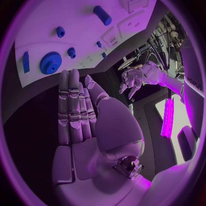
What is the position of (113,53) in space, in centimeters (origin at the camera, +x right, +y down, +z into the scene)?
(8.2, -27.1, 33.5)

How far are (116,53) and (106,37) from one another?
10.05 inches

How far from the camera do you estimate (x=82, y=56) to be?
0.623 feet

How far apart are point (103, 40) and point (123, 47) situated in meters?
0.228

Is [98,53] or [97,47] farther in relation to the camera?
[98,53]

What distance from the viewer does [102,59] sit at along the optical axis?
32.2cm

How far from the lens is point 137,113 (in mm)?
2110

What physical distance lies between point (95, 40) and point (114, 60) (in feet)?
1.514

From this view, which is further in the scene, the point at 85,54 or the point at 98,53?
the point at 98,53

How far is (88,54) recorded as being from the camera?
202 millimetres

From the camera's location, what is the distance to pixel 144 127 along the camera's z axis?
1496mm

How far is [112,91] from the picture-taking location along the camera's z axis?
146.6 centimetres

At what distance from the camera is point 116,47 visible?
262mm

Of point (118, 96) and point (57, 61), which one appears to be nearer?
point (57, 61)

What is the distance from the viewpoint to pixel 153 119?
144.5 centimetres

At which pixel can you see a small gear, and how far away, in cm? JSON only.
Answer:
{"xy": [71, 52], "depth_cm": 12.0}

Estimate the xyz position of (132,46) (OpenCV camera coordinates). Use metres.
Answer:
(0.259, -0.376, 0.348)

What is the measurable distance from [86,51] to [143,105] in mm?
2827
